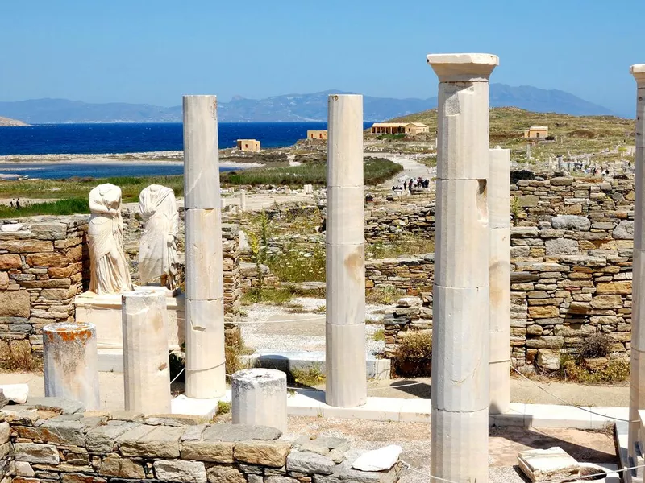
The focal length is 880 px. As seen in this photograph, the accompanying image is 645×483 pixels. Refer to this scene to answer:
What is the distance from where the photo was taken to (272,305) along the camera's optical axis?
55.0 ft

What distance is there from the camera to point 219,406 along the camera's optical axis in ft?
35.2

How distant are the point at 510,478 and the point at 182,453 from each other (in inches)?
126

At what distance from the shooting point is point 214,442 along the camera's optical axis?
725cm

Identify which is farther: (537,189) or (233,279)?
(537,189)

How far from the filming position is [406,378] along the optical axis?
1180cm

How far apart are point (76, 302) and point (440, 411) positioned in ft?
21.9

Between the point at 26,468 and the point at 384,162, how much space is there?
5250cm

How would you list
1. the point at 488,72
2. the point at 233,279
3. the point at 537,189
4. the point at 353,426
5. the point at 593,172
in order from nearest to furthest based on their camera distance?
the point at 488,72, the point at 353,426, the point at 233,279, the point at 537,189, the point at 593,172

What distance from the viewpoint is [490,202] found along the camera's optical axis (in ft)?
34.3

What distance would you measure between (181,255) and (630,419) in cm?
873

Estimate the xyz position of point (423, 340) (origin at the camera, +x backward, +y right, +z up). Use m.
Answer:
(-11.72, 1.34, -1.32)

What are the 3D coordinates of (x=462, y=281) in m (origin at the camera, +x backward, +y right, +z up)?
(-7.38, 1.17, -0.33)

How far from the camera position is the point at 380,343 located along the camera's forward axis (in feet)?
45.7

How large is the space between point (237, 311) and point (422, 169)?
4102 cm

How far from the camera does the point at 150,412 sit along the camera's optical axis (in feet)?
32.5

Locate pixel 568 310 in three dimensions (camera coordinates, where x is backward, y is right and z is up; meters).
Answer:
(-11.88, 3.32, -0.93)

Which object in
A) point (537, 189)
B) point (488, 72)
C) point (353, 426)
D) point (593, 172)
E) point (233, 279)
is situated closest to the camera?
point (488, 72)

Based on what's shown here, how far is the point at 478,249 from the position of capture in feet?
24.2

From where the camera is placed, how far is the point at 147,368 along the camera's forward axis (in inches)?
390

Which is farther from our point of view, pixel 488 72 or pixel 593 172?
pixel 593 172

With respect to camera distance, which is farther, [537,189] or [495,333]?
[537,189]

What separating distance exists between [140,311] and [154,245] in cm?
253
